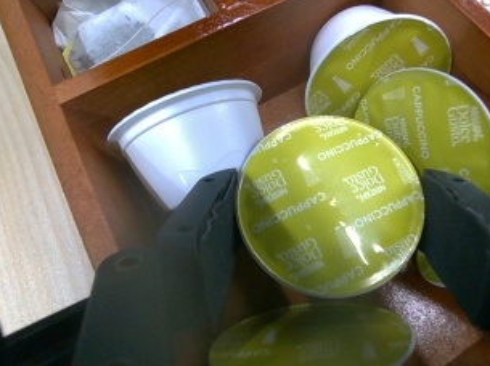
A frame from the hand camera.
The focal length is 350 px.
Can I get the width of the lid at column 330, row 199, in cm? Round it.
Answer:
approx. 4 cm
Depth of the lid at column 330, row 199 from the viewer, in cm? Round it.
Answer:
approx. 8 cm
